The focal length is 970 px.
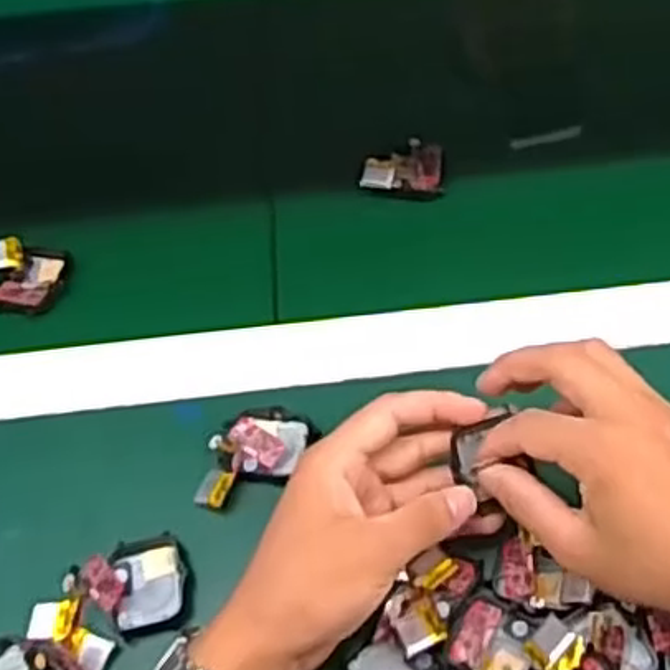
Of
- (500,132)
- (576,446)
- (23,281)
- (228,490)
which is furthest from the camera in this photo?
(500,132)

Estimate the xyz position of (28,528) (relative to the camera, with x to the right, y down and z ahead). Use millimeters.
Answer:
(-151, 97, 522)

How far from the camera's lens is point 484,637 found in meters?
0.45

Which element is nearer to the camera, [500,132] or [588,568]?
[588,568]

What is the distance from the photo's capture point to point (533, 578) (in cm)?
45.8

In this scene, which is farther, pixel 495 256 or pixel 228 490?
pixel 495 256

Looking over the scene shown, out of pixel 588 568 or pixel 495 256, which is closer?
pixel 588 568

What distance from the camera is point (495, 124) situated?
121.4 centimetres

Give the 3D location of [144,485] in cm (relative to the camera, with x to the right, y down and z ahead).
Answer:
(-9.7, 7.8, 52.9)

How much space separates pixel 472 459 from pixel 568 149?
2.844 feet

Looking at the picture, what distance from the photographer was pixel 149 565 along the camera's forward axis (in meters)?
0.50

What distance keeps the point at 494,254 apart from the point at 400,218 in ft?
0.21

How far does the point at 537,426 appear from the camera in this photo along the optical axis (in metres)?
0.41

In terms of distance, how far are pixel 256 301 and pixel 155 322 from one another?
0.203 feet

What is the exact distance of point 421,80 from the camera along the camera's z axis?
1.20m

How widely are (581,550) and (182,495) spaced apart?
0.725 feet

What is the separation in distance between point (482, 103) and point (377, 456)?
2.828 ft

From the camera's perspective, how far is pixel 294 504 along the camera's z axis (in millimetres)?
425

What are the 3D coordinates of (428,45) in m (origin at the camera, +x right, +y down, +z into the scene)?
(0.118, -0.363, 1.206)

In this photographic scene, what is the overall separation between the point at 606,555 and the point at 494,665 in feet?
0.30

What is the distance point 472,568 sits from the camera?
46.7 cm

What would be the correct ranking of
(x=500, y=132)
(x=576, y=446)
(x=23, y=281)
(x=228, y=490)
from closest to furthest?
(x=576, y=446)
(x=228, y=490)
(x=23, y=281)
(x=500, y=132)

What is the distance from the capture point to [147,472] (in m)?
0.53
